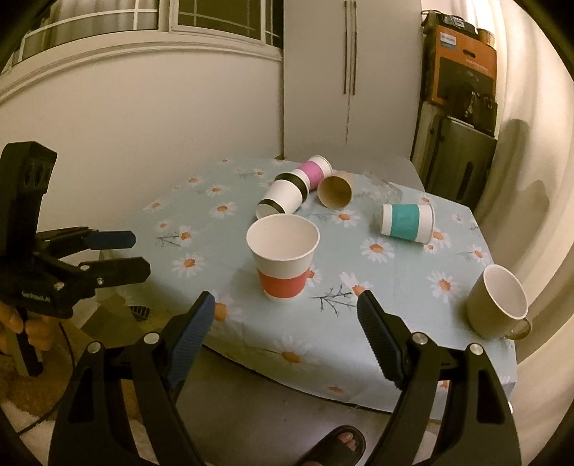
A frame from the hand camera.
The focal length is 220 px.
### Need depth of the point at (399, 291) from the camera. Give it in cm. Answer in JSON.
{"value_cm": 27.2}

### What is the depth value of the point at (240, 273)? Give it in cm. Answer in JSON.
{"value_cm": 30.5}

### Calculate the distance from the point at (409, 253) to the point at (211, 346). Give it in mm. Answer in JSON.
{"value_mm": 376}

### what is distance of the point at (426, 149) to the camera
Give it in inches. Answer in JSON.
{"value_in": 41.9}

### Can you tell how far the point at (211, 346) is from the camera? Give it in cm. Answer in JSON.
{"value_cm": 33.7}

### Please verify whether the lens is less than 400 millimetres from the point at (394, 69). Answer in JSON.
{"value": false}

